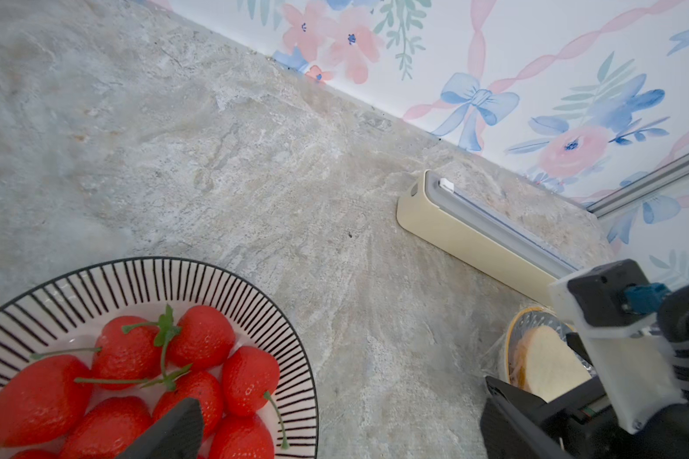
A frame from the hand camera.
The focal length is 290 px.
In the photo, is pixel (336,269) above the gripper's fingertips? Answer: Yes.
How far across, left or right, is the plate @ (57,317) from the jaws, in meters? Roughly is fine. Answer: Estimate: 0.17 meters left.
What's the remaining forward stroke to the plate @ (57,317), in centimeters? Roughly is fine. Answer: 7 centimeters along the approach axis.
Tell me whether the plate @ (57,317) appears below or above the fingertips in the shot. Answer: In the shot, the plate @ (57,317) is above the fingertips.
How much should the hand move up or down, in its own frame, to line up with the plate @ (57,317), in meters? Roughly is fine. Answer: Move 0.03 meters down.
